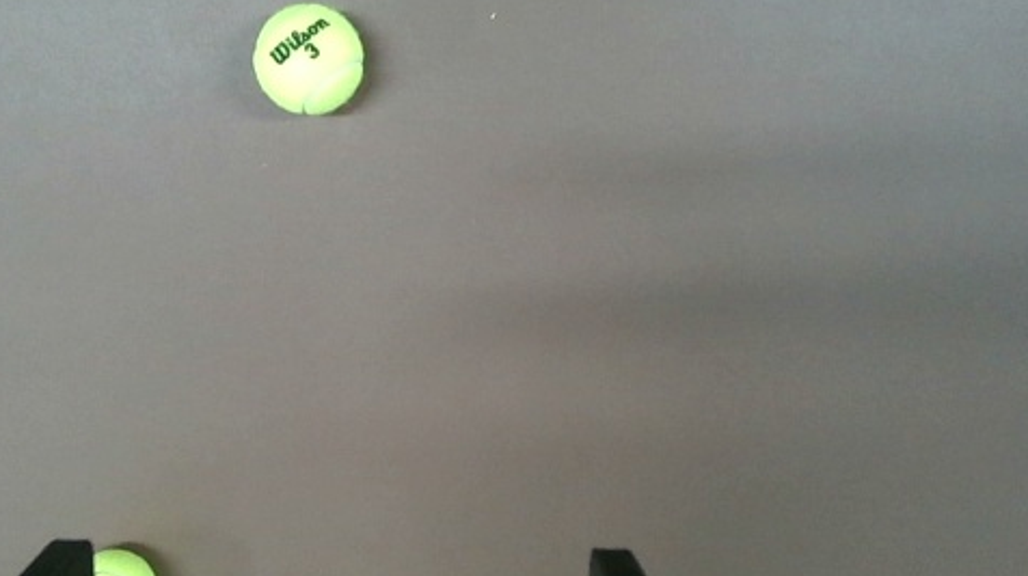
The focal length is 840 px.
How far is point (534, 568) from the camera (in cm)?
64.2
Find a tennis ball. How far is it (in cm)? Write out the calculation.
Location: (309, 59)
Endpoints: (307, 3), (307, 115)
Size in the image = 115 - 3 = 112 px
Actual size ≈ 6.7 cm
Depth = focal length · actual size / size in the image = 840 · 6.7 / 112 = 50.2 cm
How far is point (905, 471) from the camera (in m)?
0.62
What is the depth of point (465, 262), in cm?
59.1
